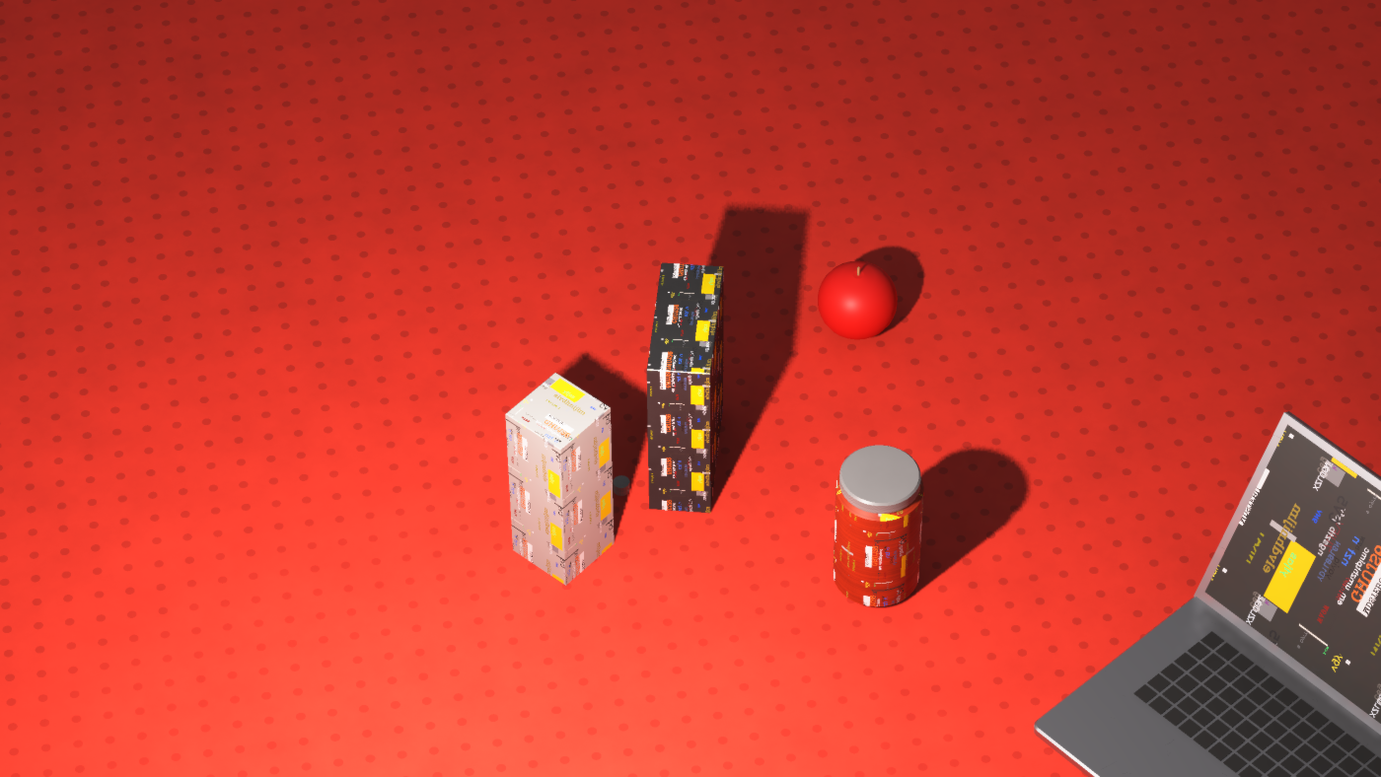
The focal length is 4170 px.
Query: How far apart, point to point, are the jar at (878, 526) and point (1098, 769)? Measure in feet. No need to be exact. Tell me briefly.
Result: I'd say 1 ft.
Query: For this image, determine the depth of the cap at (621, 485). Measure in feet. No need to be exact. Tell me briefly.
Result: Somewhere near 14 ft.
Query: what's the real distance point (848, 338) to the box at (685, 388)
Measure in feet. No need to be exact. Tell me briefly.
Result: Just about 1 ft.
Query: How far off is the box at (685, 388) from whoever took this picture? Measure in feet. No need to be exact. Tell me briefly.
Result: Close to 13 ft.
